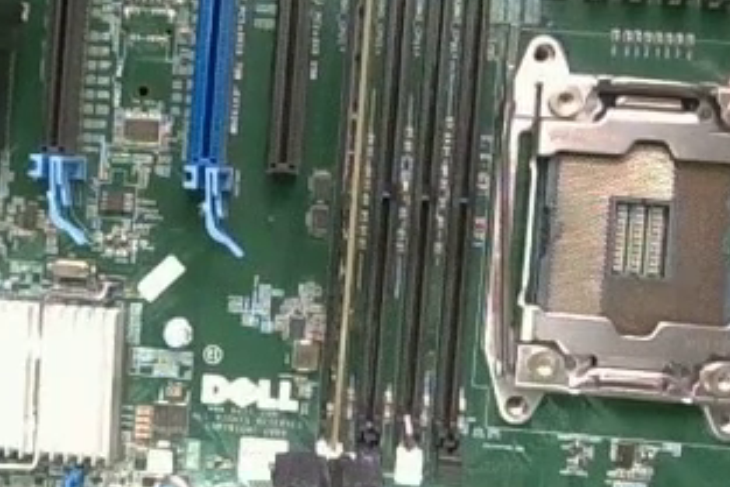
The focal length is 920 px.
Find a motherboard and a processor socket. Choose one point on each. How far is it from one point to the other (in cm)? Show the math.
Motherboard: at (406, 150), depth ≈ 24.8 cm
Processor socket: at (651, 215), depth ≈ 24.4 cm
Offset in the image plane ≈ 6.7 cm
Depth offset = 24.8 - 24.4 = 0.4 cm
Distance = sqrt(offset in the image plane^2 + depth offset^2) = sqrt(6.7^2 + 0.4^2) = 6.7 cm
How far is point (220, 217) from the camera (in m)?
0.246
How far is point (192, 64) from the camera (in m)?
0.253
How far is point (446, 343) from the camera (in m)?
0.247
